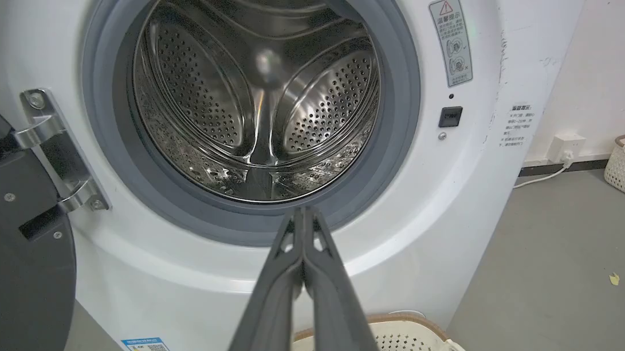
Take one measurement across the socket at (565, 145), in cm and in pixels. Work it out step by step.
Real size ≈ 11.0 cm
Opposite edges: (558, 162), (572, 132)
Size in the image = √((572 - 558)² + (162 - 132)²) = 33 px
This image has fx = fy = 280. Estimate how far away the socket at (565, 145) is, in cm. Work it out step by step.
Distance from the camera = focal length × real size / size in the image = 280 × 11.0 / 33 = 93.3 cm
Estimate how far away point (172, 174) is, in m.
0.389
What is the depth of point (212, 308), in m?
0.436
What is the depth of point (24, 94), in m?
0.250
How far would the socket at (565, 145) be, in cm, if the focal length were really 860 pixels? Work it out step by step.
Distance from the camera = focal length × real size / size in the image = 860 × 11.0 / 33 = 286.7 cm
